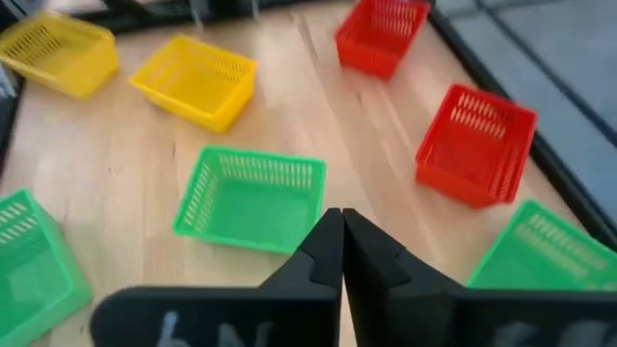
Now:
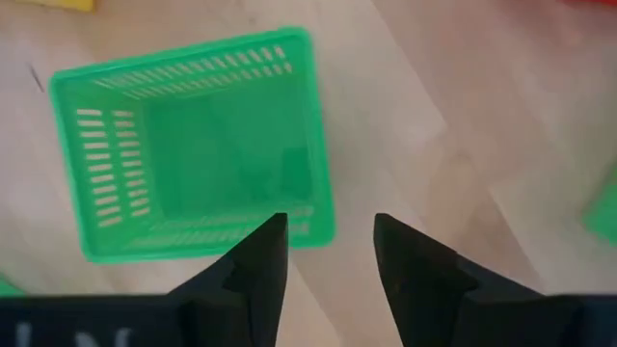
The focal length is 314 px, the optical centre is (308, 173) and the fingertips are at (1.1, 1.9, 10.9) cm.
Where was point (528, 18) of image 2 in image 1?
[422, 195]
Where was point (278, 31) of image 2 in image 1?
[313, 158]
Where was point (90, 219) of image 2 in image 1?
[182, 216]
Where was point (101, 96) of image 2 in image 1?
[215, 164]
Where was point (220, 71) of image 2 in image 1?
[276, 173]
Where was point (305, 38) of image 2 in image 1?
[324, 166]
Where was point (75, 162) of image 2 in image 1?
[190, 189]
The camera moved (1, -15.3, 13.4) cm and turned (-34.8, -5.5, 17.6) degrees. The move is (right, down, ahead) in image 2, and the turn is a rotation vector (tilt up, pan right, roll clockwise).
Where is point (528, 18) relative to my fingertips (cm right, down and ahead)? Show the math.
In image 1: (422, 195)
Lens distortion: small
Corrected for the turn = (422, 195) rotated by (34.8, 5.5, -17.6) degrees = (453, -70)
Shift in y = -70 - 18 = -88 px
Pixels from centre = -70 - 173 = -243 px
Depth = (focal length × move down - pixels from centre × move ahead) / shift = (314 × (-15.3) - (-243) × 13.4) / (-88) = (-4804.2 - (-3256.2)) / (-88) = -1548 / (-88) = 17.6 cm
Right of the camera ≈ 12.6 cm
Down from the camera ≈ -8.7 cm
From the fingertips = (right, down, depth) - fingertips = (12.6, -8.7, 17.6) - (1.1, 1.9, 10.9) = (11.5, -10.6, 6.7) cm
If I closed now, would that point be between the fingertips? no
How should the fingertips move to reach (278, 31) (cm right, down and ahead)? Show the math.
In image 1: (313, 158)
Lens distortion: small
Corrected for the turn = (313, 158) rotated by (34.8, 5.5, -17.6) degrees = (308, -72)
Shift in y = -72 - 31 = -103 px
Pixels from centre = -72 - 173 = -245 px
Depth = (focal length × move down - pixels from centre × move ahead) / shift = (314 × (-15.3) - (-245) × 13.4) / (-103) = (-4804.2 - (-3283)) / (-103) = -1521.2 / (-103) = 14.8 cm
Right of the camera = (x - centre x) × depth / focal length = (278 - 308) × 14.8 / 314 = -1.4 cm
Down from the camera = (y - centre y) × depth / focal length = (31 - 173) × 14.8 / 314 = -6.7 cm
From the fingertips = (right, down, depth) - fingertips = (-1.4, -6.7, 14.8) - (1.1, 1.9, 10.9) = (-2.5, -8.6, 3.9) cm
If I closed now, would that point be between the fingertips? no
